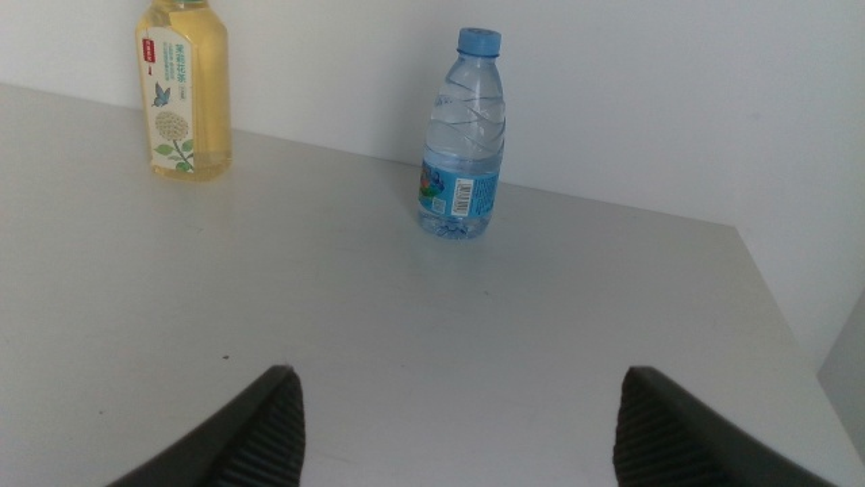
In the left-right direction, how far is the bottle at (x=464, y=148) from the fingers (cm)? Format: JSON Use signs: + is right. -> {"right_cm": 1.9}
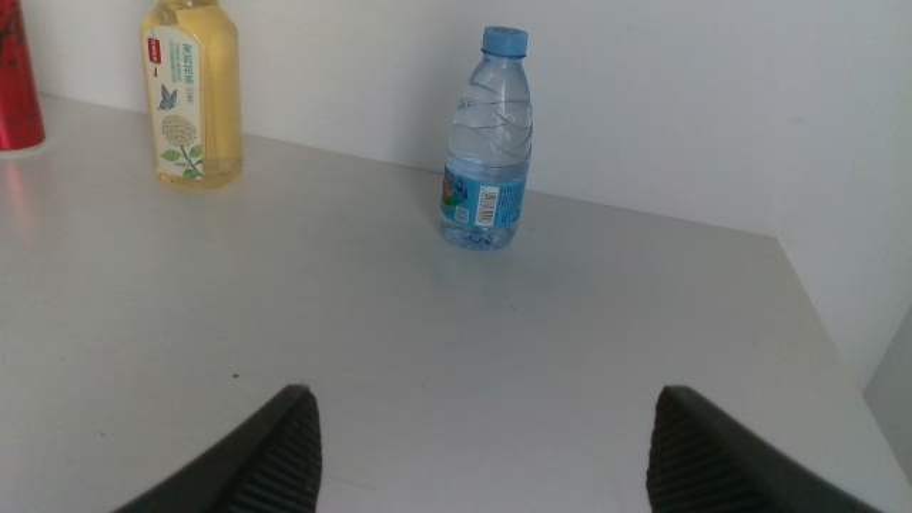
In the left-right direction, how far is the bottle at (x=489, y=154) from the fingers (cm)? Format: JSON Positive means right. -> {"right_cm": 1.8}
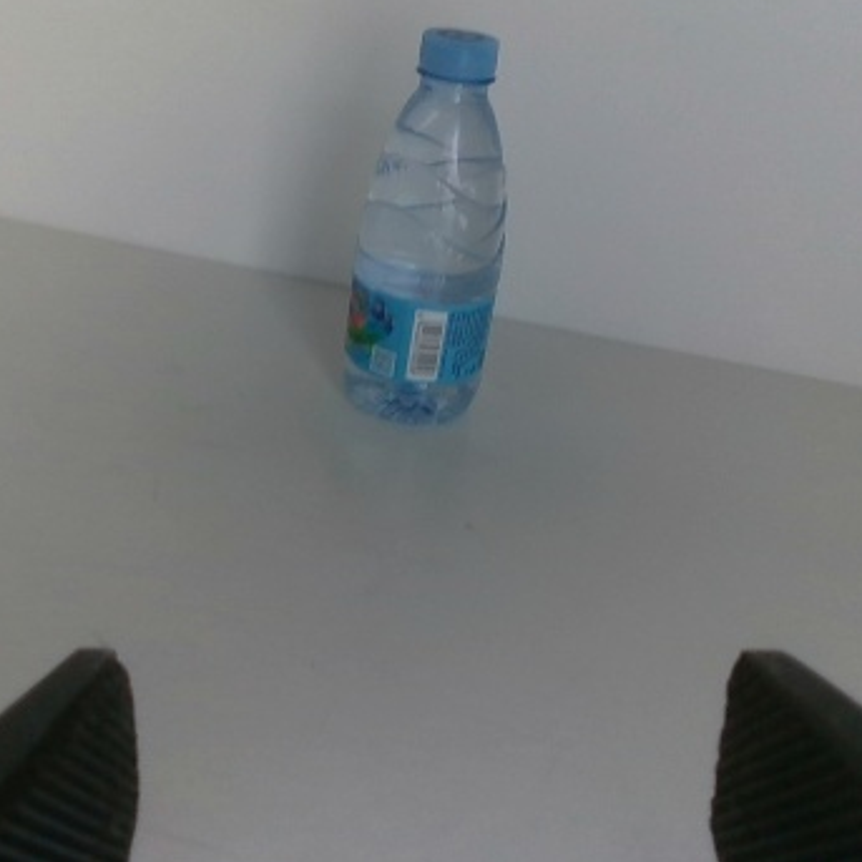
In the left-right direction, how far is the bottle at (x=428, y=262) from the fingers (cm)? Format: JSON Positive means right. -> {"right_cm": 1.7}
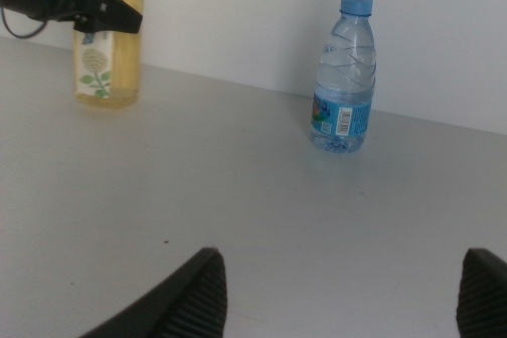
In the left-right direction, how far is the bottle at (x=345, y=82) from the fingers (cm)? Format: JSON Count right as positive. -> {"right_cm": 1.8}
